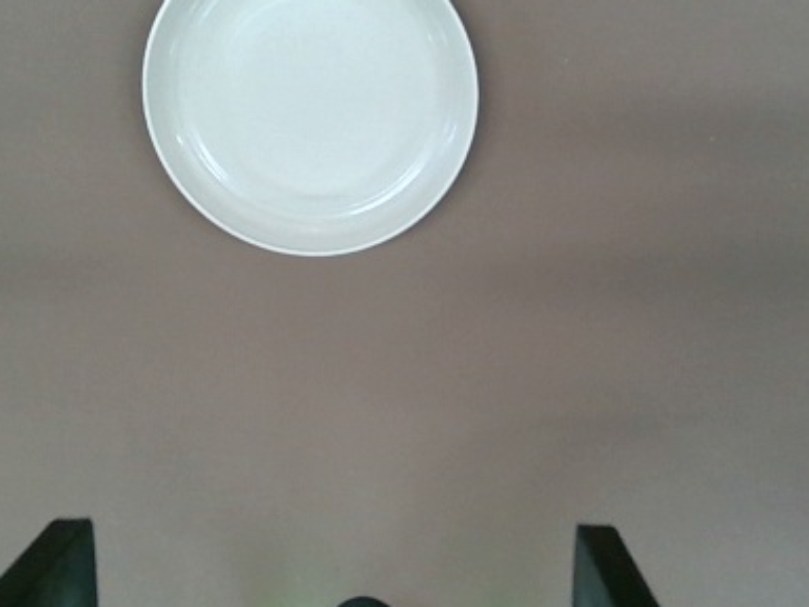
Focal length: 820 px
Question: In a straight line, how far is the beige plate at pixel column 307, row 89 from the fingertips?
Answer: approx. 37 cm

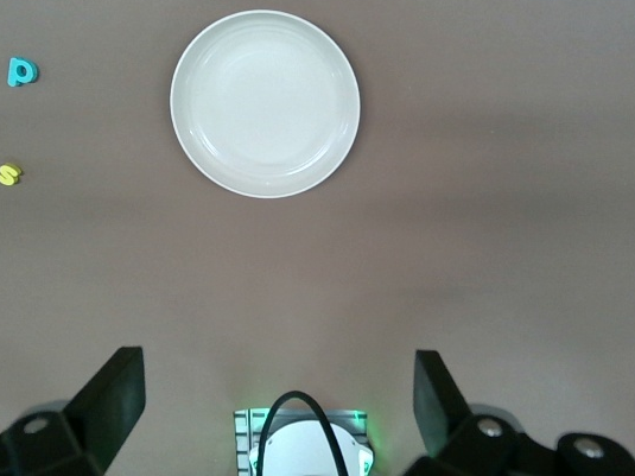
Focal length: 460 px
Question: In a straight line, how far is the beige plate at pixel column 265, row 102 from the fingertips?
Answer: approx. 37 cm

